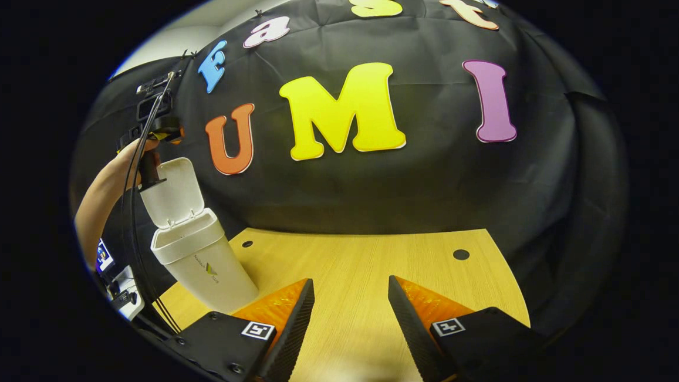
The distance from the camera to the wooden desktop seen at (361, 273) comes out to forty-eight centimetres.
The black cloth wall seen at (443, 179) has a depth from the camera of forty-eight centimetres.
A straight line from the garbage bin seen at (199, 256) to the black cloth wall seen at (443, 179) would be sixty-five centimetres long.
